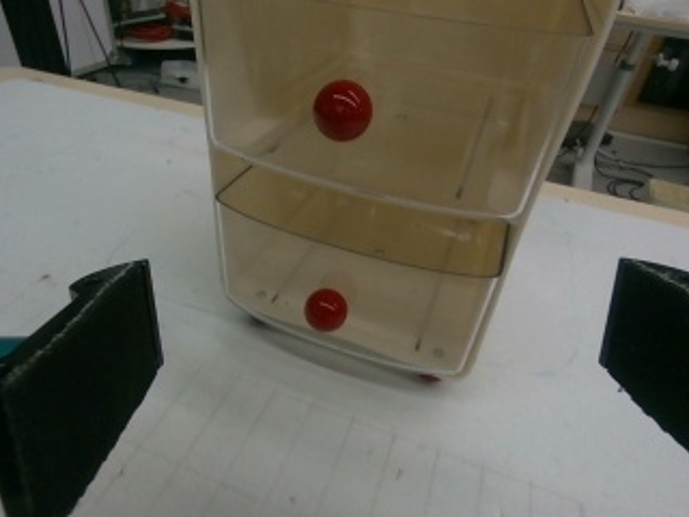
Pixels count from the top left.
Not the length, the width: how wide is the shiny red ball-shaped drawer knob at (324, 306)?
Approx. 0.017 meters

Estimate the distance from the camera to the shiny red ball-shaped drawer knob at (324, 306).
Approx. 0.181 meters

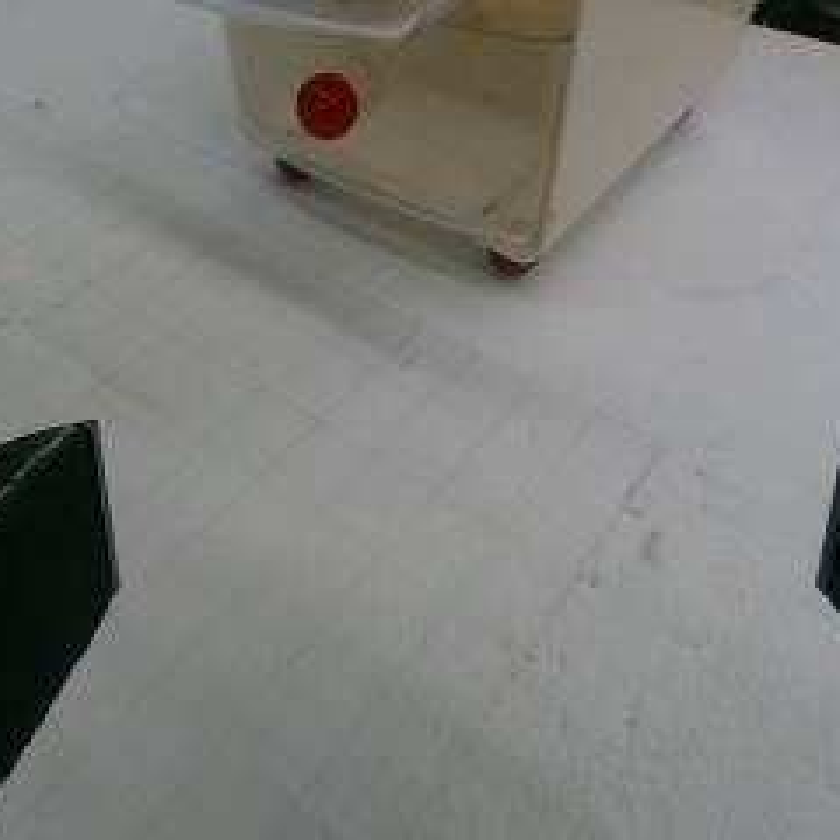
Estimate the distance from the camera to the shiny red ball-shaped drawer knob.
Approx. 0.202 meters

